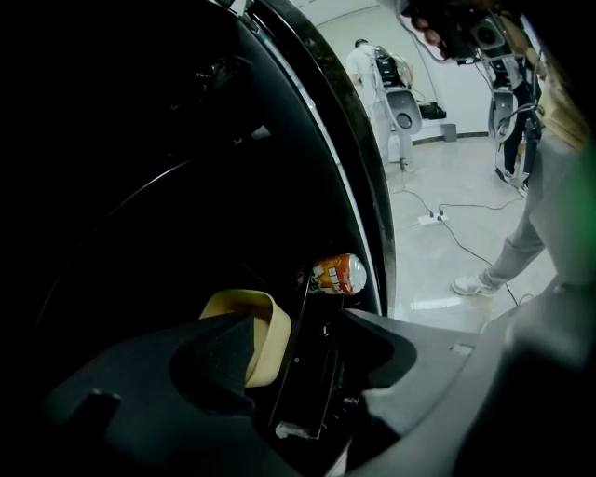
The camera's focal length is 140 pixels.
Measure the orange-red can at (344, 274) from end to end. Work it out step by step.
Actual span ≈ 8.1 cm
Edge pixels: (312, 274), (365, 274)
Span in the image = 365 - 312 = 53 px
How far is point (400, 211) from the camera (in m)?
1.097
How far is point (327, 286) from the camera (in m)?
0.202
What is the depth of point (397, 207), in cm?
116.7
